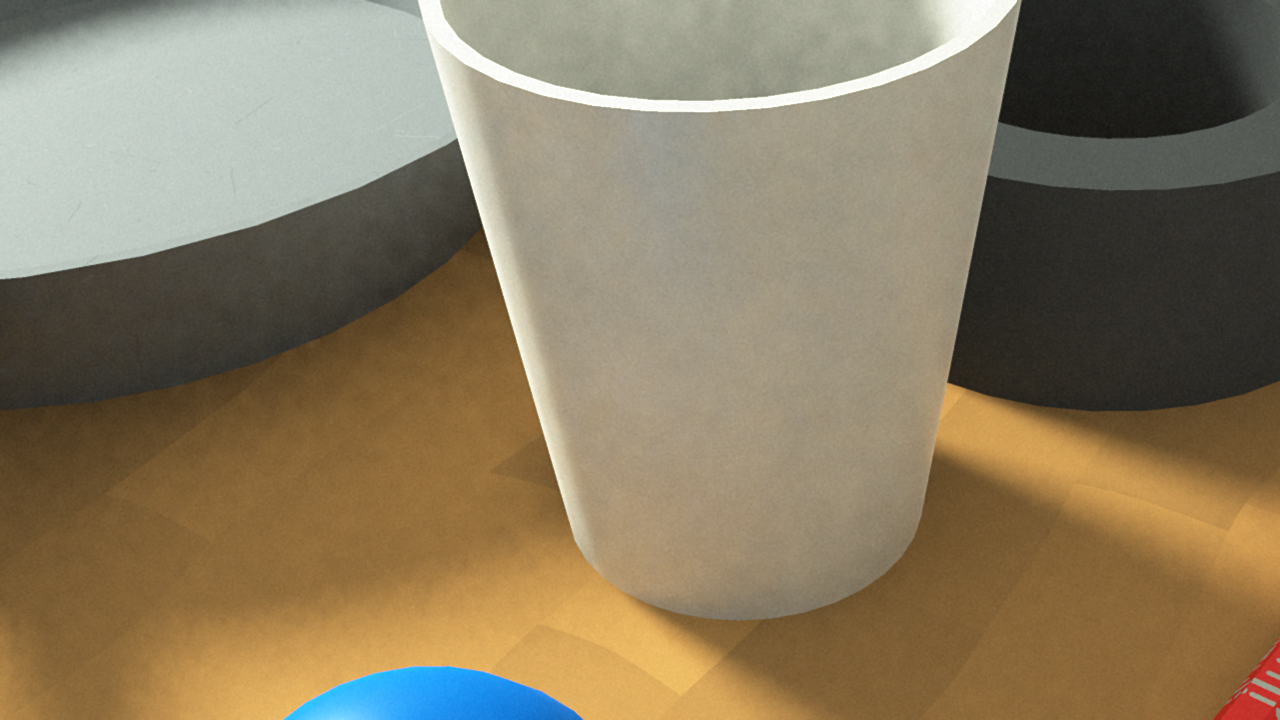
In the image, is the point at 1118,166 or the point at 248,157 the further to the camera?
the point at 248,157

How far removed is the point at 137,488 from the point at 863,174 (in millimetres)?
167

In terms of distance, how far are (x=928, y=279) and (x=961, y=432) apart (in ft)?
0.258

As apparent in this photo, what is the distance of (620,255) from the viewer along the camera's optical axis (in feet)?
0.922

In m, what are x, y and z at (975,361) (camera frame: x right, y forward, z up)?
(0.064, 0.374, 0.000)

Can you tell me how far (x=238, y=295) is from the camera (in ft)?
1.238

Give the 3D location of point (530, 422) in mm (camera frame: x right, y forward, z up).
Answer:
(-21, 380, -12)

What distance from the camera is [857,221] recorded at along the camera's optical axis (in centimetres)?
27.8

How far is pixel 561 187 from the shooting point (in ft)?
0.911

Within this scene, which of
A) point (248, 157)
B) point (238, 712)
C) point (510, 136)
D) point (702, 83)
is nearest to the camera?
point (510, 136)

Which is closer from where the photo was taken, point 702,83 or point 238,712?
point 238,712

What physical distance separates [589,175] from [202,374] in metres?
0.151

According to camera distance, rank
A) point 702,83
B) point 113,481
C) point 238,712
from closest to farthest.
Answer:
point 238,712 < point 702,83 < point 113,481

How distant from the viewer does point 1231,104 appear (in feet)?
1.371

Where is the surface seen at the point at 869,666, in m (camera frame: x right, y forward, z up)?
(0.037, 0.320, -0.050)

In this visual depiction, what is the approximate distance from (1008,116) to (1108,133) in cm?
2.3

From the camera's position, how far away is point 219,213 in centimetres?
44.5

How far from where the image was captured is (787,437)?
302 millimetres

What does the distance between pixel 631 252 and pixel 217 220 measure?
0.188 metres

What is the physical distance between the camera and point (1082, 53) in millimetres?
431

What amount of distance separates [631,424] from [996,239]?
0.089m

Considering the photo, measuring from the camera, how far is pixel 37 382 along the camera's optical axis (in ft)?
1.265
